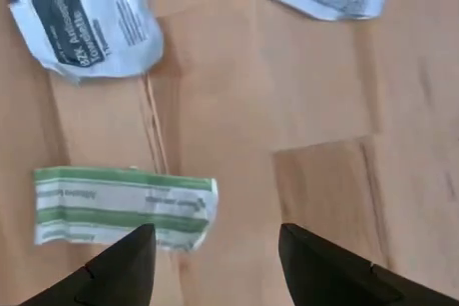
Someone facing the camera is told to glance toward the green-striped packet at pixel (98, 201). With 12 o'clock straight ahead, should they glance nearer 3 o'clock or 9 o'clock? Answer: 3 o'clock.
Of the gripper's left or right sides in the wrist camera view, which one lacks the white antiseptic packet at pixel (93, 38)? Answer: Right.
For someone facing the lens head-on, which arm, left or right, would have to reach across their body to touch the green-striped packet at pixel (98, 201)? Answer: Left.
